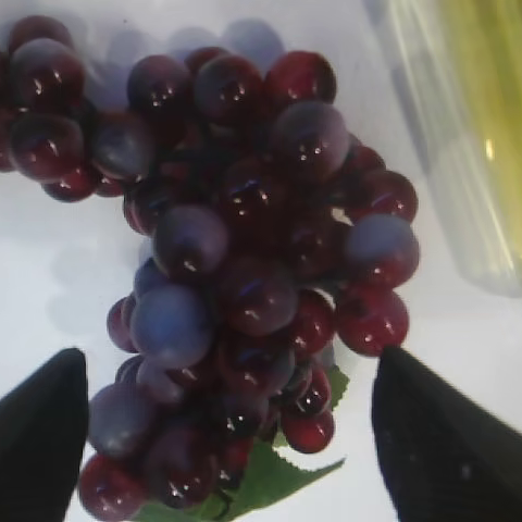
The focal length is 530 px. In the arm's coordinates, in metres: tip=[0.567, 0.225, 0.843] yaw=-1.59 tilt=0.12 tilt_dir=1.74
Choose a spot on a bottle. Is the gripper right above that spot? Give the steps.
Bottle: at (480, 143)
Spot straight below the gripper: (232, 367)
Error right in the picture ≈ 0.070 m
Error up in the picture ≈ 0.041 m
Picture right, in the arm's axes = (cos(yaw), sin(yaw)) = (cos(-1.59), sin(-1.59)) = (-0.019, -1.000)
Picture up, in the arm's axes = (-sin(yaw), cos(yaw)) = (1.000, -0.019)
Move = error right × picture right + error up × picture up = 0.070 × (-0.019, -1.000) + 0.041 × (1.000, -0.019) = (0.040, -0.071) m
Goal = tip + move = (0.567, 0.225) + (0.040, -0.071) = (0.607, 0.154) m
Distance to move = √(0.040² + (-0.071)²) = 0.081 m
Lined up (within 0.02 m)? 0.081 ≥ 0.02, so no
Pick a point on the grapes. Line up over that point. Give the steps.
Grapes: at (230, 262)
Spot straight below the gripper: (232, 367)
Error right in the picture ≈ -0.001 m
Error up in the picture ≈ 0.025 m
Picture right, in the arm's axes = (cos(yaw), sin(yaw)) = (cos(-1.59), sin(-1.59)) = (-0.019, -1.000)
Picture up, in the arm's axes = (-sin(yaw), cos(yaw)) = (1.000, -0.019)
Move = error right × picture right + error up × picture up = -0.001 × (-0.019, -1.000) + 0.025 × (1.000, -0.019) = (0.025, 0.001) m
Goal = tip + move = (0.567, 0.225) + (0.025, 0.001) = (0.592, 0.226) m
Distance to move = √(0.025² + 0.001²) = 0.025 m
Lined up already (within 0.02 m)? 0.025 ≥ 0.02, so no
